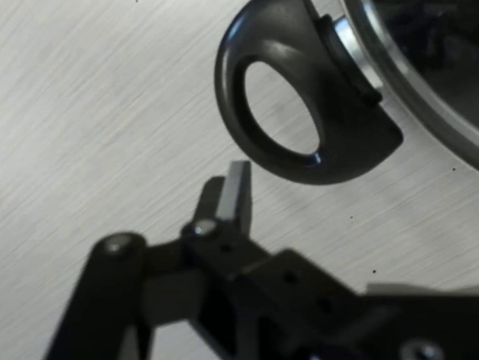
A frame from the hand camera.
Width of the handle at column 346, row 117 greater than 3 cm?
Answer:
yes
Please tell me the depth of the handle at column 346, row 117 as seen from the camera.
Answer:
approximately 18.2 cm
